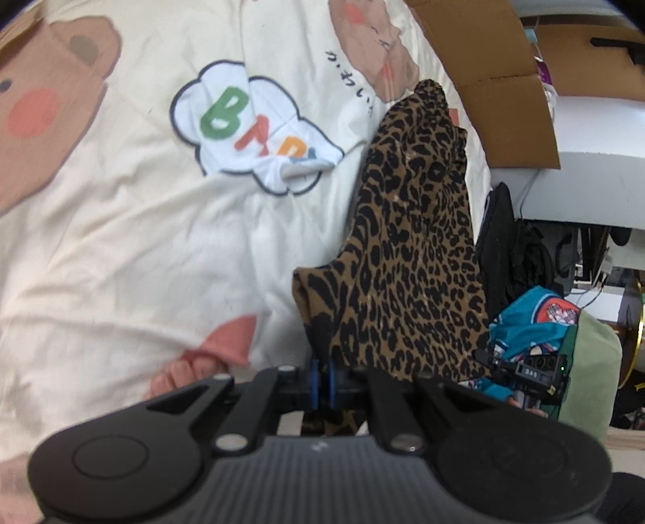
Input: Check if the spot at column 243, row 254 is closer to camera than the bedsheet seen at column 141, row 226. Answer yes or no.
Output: No
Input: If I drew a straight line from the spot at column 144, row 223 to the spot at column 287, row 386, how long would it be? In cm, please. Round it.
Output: 12
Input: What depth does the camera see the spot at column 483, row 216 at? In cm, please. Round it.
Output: 59
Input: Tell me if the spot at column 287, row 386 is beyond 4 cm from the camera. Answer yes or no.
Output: Yes
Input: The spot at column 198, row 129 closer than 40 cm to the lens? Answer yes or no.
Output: Yes
